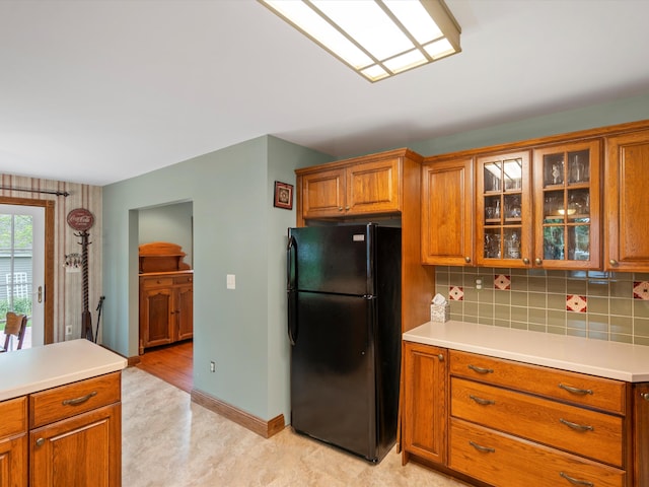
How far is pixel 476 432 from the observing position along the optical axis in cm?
206

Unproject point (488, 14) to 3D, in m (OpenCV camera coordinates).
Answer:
(0.64, -0.89, 1.33)

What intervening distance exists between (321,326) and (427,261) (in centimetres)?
93

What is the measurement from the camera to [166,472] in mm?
2254

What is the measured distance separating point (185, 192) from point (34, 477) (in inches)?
98.4

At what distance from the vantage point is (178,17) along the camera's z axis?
1.33 meters

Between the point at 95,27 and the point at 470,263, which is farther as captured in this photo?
the point at 470,263

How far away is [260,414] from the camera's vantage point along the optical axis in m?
2.72

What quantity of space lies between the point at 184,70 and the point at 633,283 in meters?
2.87

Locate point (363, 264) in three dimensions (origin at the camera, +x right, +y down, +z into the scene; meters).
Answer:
(0.27, 0.14, 2.34)

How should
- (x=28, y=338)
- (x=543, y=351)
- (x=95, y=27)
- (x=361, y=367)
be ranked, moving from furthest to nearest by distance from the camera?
(x=28, y=338)
(x=361, y=367)
(x=543, y=351)
(x=95, y=27)

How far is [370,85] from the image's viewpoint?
191 cm

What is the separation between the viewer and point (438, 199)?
2.52 meters

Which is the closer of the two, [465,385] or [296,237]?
[465,385]

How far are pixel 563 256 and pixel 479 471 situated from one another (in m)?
1.39

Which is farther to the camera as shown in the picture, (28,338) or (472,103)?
(28,338)

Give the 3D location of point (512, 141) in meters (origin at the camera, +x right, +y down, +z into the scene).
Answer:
(1.36, -0.74, 2.47)

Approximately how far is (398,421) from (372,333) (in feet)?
2.58

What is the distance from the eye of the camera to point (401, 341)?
2.60 metres

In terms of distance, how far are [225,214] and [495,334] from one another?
7.63 feet

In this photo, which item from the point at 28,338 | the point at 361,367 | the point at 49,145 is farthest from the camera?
the point at 28,338

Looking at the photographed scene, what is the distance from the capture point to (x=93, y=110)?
7.29ft

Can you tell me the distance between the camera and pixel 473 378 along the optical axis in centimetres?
208
